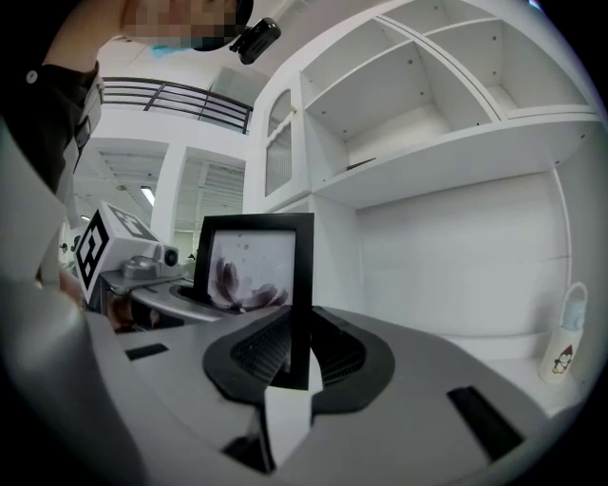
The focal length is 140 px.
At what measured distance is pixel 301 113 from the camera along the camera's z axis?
374 millimetres

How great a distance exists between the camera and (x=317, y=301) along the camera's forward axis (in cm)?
32.6

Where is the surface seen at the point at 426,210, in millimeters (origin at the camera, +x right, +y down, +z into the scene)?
(368, -88, 351)

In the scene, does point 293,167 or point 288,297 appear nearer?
point 288,297

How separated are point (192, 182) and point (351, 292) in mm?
2987

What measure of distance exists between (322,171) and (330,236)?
19.3cm

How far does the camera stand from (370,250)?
48.7 cm

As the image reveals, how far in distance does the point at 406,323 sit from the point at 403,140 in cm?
60.6

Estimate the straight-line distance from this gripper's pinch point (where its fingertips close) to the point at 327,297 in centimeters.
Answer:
27.1

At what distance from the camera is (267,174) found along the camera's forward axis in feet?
1.73

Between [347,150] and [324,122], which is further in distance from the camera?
[347,150]

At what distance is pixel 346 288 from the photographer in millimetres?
415

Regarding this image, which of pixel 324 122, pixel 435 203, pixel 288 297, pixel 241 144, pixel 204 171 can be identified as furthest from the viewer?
pixel 204 171

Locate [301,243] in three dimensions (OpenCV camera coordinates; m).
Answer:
(-0.002, 0.003, 0.108)

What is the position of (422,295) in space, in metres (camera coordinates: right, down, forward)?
(0.361, 0.172, 0.348)

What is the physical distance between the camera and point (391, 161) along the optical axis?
0.21 metres

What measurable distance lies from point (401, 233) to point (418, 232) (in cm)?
5.4

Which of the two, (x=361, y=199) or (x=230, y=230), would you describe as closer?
(x=230, y=230)

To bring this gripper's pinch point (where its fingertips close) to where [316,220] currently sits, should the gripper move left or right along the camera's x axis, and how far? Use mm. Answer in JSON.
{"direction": "right", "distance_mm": 39}

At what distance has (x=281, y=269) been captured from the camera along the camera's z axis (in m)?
0.11

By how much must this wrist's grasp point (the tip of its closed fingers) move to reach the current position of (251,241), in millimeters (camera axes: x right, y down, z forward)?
(-37, -51, 9)

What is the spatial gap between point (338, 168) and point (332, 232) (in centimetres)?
23.9

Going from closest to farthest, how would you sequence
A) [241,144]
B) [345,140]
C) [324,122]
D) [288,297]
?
[288,297] < [324,122] < [345,140] < [241,144]

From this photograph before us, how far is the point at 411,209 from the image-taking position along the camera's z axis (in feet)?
1.26

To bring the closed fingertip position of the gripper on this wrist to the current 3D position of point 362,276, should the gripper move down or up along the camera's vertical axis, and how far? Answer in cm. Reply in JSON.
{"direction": "down", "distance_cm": 8.3}

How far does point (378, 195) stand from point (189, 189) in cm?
319.5

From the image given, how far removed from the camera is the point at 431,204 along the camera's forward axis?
33.8 centimetres
